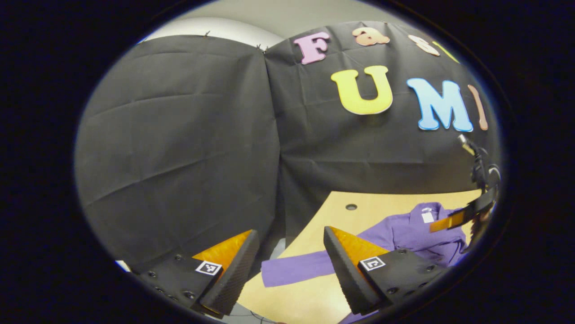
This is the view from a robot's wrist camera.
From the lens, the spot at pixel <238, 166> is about 91 centimeters away.
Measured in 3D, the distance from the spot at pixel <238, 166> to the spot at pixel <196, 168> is 29 centimeters.
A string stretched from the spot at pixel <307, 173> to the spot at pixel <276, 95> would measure 78 centimeters.
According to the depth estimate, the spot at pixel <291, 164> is 115 centimeters from the camera.
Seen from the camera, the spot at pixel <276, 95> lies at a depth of 108 centimeters.
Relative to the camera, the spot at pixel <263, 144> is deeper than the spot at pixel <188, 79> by 49 centimeters.
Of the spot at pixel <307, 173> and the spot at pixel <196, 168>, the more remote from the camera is the spot at pixel <307, 173>.
